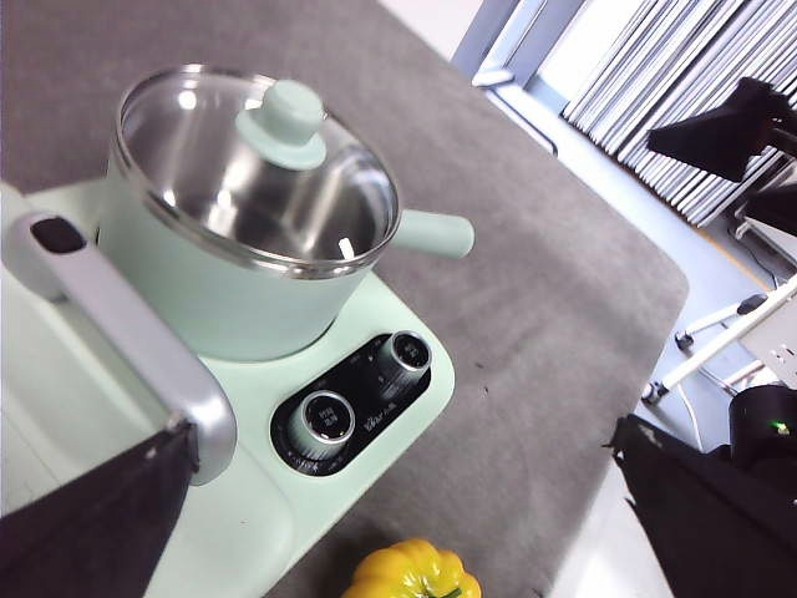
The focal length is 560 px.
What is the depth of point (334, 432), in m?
0.307
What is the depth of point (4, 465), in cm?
21.7
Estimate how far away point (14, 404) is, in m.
0.231
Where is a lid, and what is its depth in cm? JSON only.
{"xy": [239, 158], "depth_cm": 30.0}
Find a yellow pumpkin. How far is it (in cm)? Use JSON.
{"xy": [407, 569], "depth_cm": 31.2}
